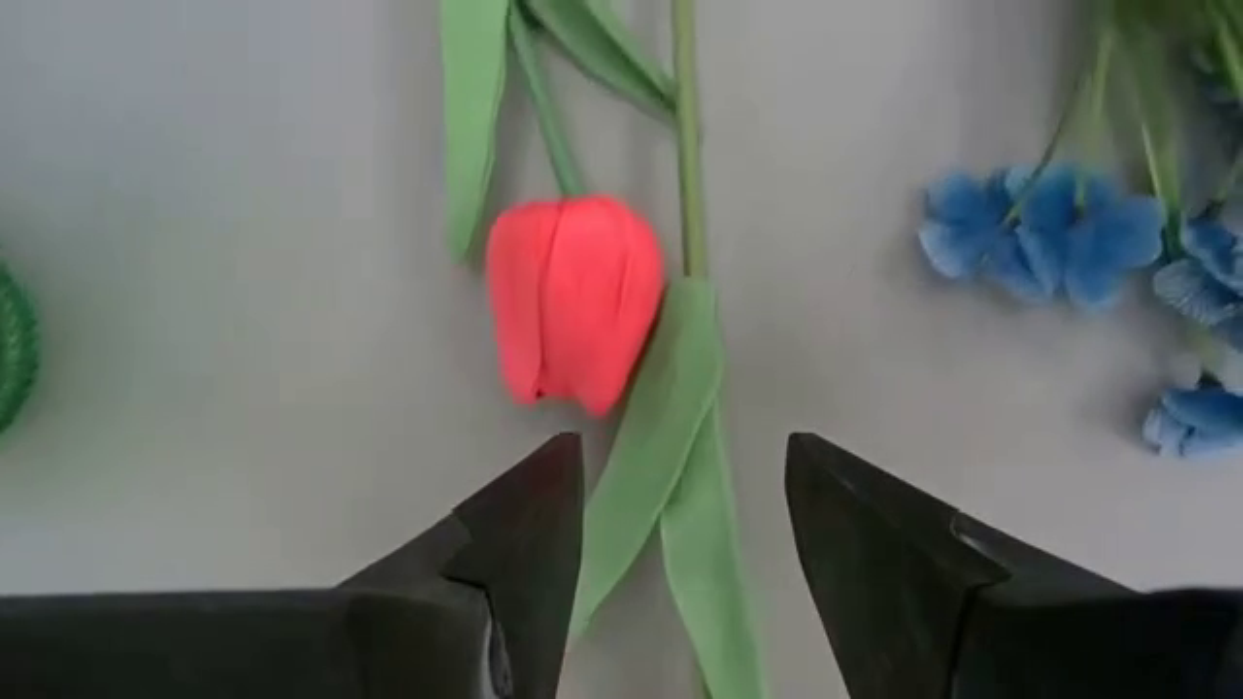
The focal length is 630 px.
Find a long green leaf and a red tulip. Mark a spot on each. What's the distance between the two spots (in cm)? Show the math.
Long green leaf: at (661, 437), depth ≈ 13.8 cm
Red tulip: at (573, 301), depth ≈ 12.3 cm
Gap in the image plane ≈ 3.4 cm
Depth gap = 13.8 − 12.3 = 1.5 cm
Total distance = √(gap in the image plane² + depth gap²) = √(3.4² + 1.5²) = 3.7 cm
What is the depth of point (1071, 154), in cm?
15.7
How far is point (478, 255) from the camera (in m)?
0.15
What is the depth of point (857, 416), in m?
0.15
